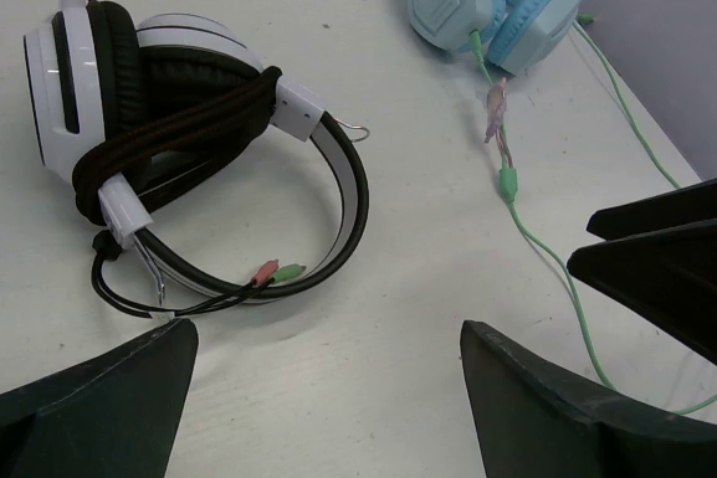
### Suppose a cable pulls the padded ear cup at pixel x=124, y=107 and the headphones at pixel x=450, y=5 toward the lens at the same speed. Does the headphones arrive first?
No

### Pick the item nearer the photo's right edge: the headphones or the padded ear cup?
The headphones

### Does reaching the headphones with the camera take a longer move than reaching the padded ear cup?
Yes

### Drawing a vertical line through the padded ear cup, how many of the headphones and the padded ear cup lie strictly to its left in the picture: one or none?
None

